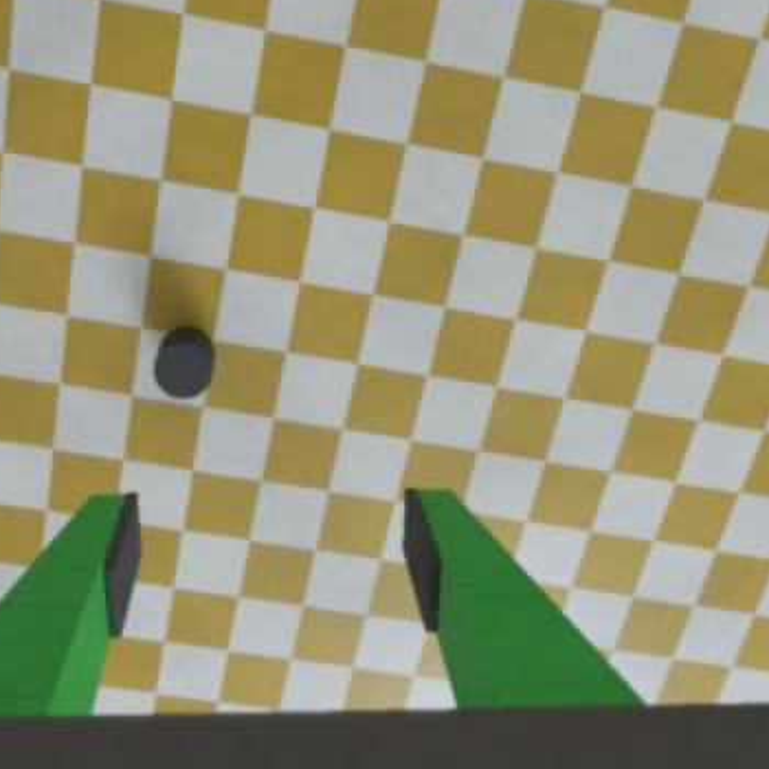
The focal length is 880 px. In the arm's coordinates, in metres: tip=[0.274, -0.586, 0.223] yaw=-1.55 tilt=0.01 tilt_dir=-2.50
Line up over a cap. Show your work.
Cap: at (185, 363)
Spot straight below the gripper: (266, 308)
Offset right in the picture ~ -0.022 m
Offset up in the picture ~ -0.011 m
Picture right, in the arm's axes = (cos(yaw), sin(yaw)) = (cos(-1.55), sin(-1.55)) = (0.021, -1.000)
Picture up, in the arm's axes = (-sin(yaw), cos(yaw)) = (1.000, 0.021)
Move = offset right * picture right + offset up * picture up = -0.022 * (0.021, -1.000) + (-0.011) * (1.000, 0.021) = (-0.011, 0.022) m
Target = tip + move = (0.274, -0.586) + (-0.011, 0.022) = (0.263, -0.564) m
Distance to move = sqrt((-0.011)**2 + 0.022**2) = 0.025 m
Lined up before the move (within 0.02 m)? 0.025 >= 0.02, so no
